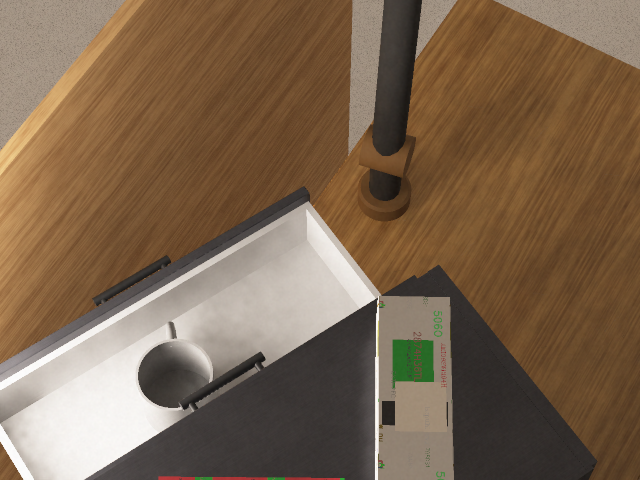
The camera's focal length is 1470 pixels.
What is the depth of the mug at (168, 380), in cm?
164.3
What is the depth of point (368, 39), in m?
3.22
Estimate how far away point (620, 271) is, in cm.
206.0
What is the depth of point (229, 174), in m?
2.38
